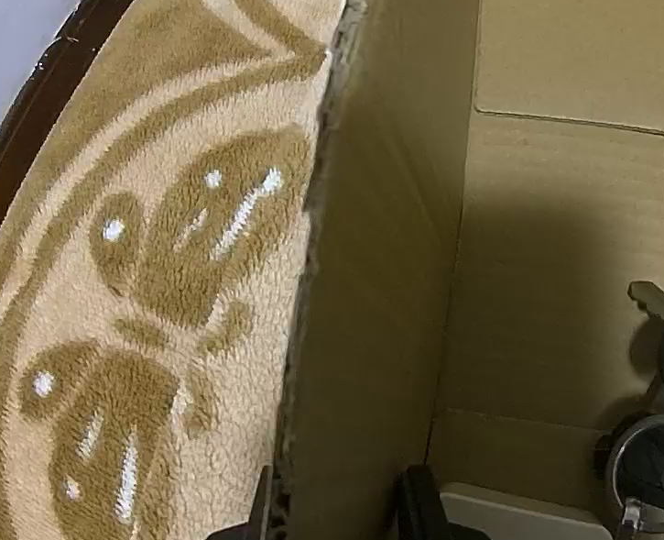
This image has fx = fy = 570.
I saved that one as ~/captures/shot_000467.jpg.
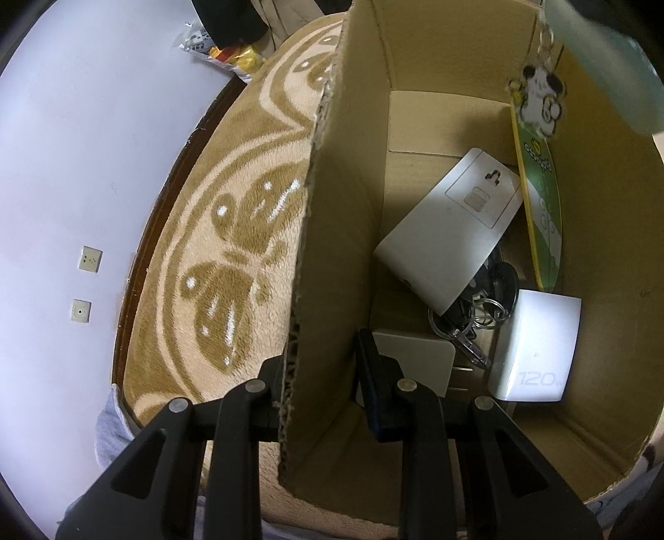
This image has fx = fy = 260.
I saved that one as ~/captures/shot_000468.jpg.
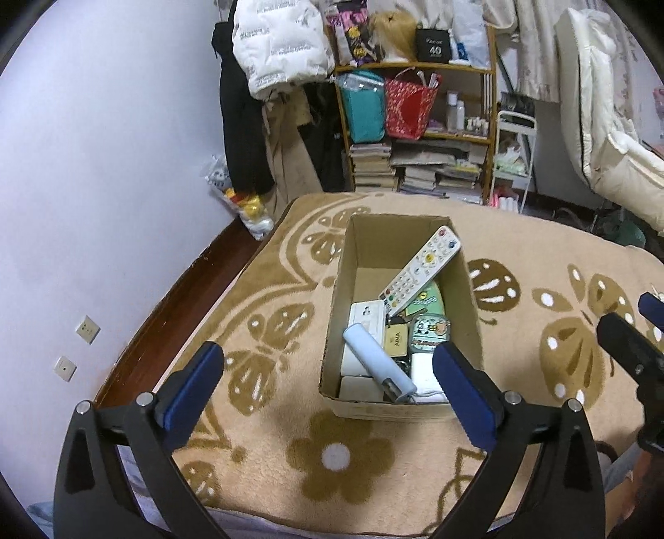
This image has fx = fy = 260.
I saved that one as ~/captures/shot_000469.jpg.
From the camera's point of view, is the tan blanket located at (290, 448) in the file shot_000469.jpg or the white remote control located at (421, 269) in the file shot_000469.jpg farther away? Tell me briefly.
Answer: Farther: the white remote control
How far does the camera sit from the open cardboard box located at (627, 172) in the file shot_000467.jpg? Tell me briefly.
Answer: Close to 16.3cm.
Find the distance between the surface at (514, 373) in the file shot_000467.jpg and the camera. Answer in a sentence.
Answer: Its depth is about 15.5cm.
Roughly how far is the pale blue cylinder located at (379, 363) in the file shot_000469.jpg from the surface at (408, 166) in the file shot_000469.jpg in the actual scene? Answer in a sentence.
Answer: That's roughly 107.0cm.
